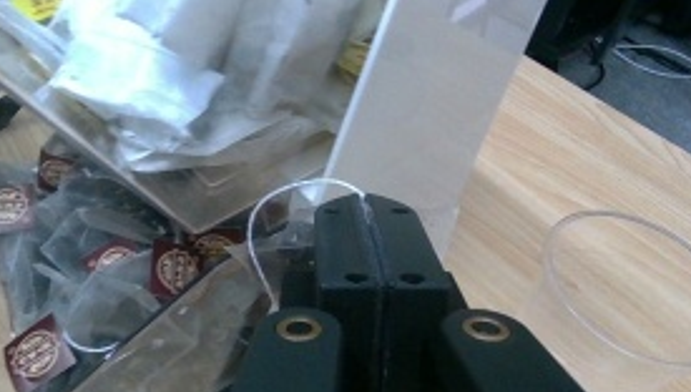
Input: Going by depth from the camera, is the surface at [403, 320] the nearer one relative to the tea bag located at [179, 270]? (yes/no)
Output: Yes
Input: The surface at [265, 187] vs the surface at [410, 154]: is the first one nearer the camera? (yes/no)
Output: Yes
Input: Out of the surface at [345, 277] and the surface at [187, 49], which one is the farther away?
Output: The surface at [187, 49]
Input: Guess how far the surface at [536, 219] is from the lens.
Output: 356 millimeters
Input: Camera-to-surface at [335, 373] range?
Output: 64 millimeters
